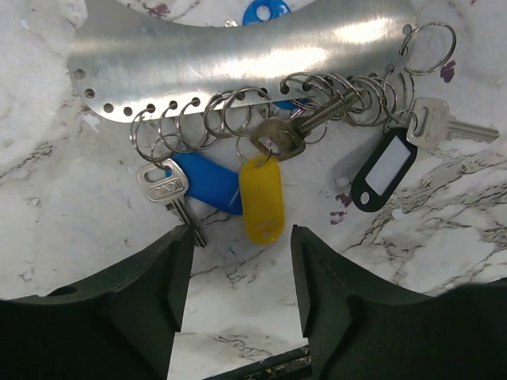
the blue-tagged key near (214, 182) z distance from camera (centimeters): 15.5
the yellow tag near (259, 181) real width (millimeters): 21
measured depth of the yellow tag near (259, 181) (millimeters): 154
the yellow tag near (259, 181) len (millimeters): 48
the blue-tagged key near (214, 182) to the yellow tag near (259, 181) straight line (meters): 0.022
